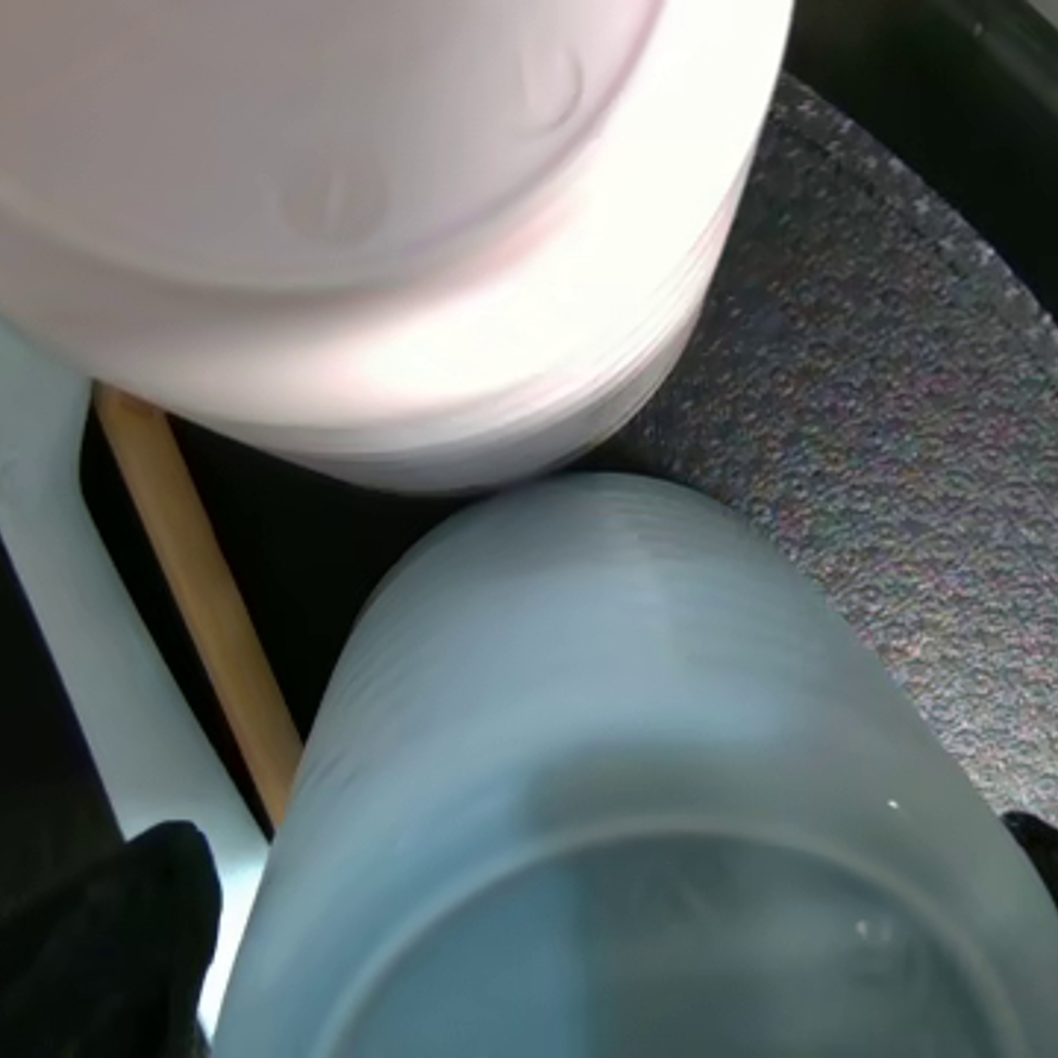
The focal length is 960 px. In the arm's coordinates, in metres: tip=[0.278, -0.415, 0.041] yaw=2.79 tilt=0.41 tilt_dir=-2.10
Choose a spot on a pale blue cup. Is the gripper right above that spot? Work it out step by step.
Pale blue cup: pixel (621, 794)
Going straight down, the gripper lands at: (568, 748)
Gap right in the picture: about -0.001 m
Gap up in the picture: about 0.019 m (measured parallel to the ground, though from here the point appears below the landing spot)
Picture right, in the arm's axes = (cos(yaw), sin(yaw)) = (cos(2.79), sin(2.79)) = (-0.939, 0.344)
Picture up, in the arm's axes = (-sin(yaw), cos(yaw)) = (-0.344, -0.939)
Move = gap right * picture right + gap up * picture up = -0.001 * (-0.939, 0.344) + 0.019 * (-0.344, -0.939) = (-0.006, -0.018) m
New position = tip + move = (0.278, -0.415) + (-0.006, -0.018) = (0.272, -0.433) m
Distance to move = sqrt((-0.006)^2 + (-0.018)^2) = 0.019 m
Lined up (within 0.02 m)? 0.019 < 0.02, so yes
